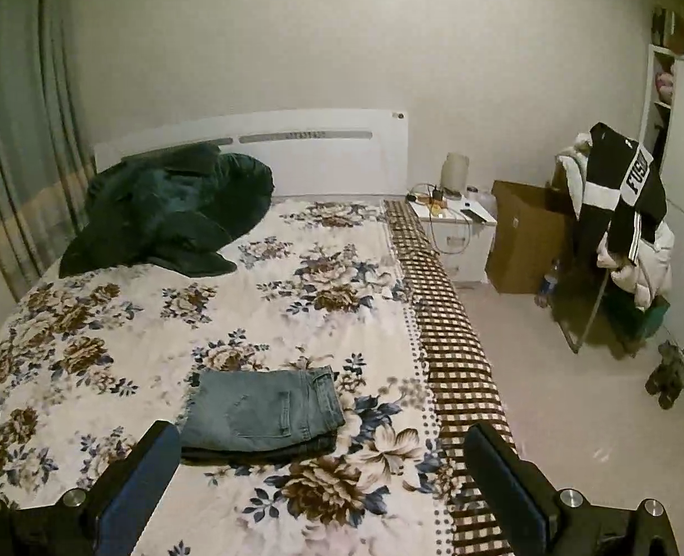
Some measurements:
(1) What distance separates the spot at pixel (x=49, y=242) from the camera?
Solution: ~141.5 centimeters
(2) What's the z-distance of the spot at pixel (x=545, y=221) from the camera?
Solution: ~166.6 centimeters
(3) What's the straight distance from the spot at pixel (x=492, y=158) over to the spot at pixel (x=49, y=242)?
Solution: ~265.1 centimeters
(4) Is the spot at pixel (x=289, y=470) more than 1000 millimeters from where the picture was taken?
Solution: no
